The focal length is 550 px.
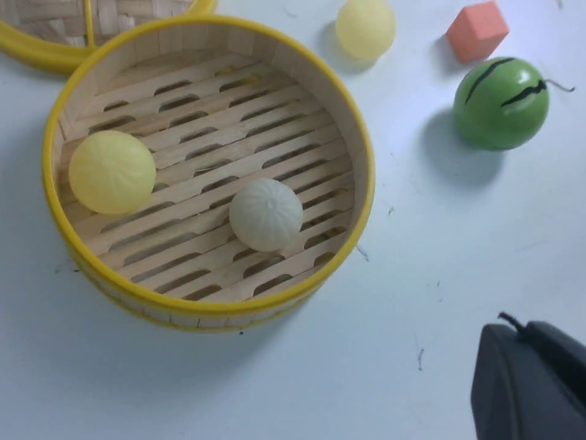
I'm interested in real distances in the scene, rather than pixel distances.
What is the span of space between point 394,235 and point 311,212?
0.280 ft

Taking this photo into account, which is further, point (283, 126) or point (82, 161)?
point (283, 126)

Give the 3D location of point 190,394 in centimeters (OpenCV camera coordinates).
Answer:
(-6.9, 11.8, 37.4)

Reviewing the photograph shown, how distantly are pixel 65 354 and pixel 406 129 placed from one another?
330 mm

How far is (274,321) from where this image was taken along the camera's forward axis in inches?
15.96

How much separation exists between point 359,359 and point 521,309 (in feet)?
0.492

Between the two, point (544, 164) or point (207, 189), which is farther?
point (544, 164)

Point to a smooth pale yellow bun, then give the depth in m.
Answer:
(110, 173), 0.353 m

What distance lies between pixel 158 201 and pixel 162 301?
90 millimetres

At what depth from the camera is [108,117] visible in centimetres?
40.4

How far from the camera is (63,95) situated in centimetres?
36.2

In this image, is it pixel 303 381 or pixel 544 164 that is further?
pixel 544 164

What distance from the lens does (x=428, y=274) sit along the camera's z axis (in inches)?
17.64

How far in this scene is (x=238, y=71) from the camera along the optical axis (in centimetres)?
43.0

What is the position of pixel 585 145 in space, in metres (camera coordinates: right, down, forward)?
(0.283, -0.072, 0.533)

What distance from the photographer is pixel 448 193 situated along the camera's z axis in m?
0.480

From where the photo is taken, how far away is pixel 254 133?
428 mm

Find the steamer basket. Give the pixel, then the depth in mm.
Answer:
(201, 307), 331 mm

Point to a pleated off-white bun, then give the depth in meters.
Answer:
(266,213), 0.368 meters

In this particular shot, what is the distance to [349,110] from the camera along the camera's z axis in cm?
41.1
